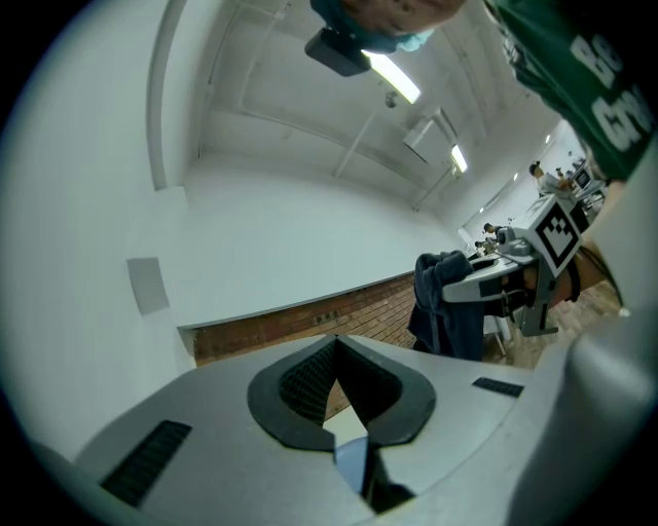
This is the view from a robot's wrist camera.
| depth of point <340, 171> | 2.2 m. |
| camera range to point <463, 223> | 3.8 m. |
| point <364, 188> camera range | 2.5 m. |
